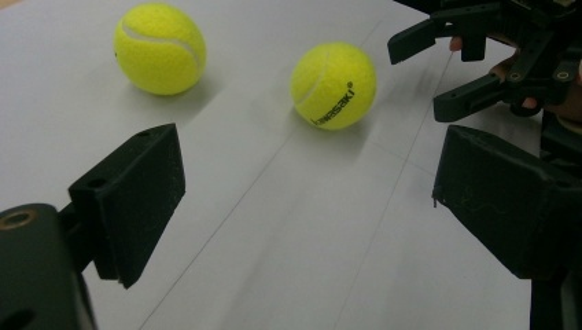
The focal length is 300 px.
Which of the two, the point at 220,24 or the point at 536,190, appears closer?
the point at 536,190

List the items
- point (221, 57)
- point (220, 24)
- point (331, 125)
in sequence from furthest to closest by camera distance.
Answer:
point (220, 24)
point (221, 57)
point (331, 125)

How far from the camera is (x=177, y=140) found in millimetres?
97

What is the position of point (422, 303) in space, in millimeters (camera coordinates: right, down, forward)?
(83, 88, 188)

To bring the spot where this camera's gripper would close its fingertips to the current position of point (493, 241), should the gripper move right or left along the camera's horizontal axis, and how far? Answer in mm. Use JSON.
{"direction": "right", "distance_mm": 48}

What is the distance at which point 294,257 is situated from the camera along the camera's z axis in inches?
7.54

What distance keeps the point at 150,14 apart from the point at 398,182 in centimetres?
22.0

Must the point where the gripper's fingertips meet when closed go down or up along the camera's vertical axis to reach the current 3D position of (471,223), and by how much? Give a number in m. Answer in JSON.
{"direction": "down", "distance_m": 0.021}

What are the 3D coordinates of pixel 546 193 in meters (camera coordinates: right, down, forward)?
(0.054, 0.006, 0.062)

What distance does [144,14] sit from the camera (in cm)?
20.4

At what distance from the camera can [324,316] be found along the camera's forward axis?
175 millimetres

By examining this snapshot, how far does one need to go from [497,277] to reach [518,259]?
172 millimetres

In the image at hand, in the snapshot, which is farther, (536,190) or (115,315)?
(115,315)

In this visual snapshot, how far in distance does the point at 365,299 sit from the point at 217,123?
16.8 centimetres

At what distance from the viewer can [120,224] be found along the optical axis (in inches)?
2.66

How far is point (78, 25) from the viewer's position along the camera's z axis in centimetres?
28.3

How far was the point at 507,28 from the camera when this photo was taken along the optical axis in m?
0.231

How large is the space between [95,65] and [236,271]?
21.8 cm

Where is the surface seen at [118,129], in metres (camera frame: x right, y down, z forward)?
(-0.130, -0.027, 0.223)

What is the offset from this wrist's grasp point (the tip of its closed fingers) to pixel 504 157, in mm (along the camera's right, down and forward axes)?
(48, 3, -35)

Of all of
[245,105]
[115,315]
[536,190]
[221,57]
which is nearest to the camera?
[536,190]

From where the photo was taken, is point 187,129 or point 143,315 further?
point 187,129

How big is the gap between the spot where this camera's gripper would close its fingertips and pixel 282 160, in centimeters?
12.4

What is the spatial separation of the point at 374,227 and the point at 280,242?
0.068 metres

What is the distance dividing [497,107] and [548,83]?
0.444ft

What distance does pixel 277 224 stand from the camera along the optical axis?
7.96 inches

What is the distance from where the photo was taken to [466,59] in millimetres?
270
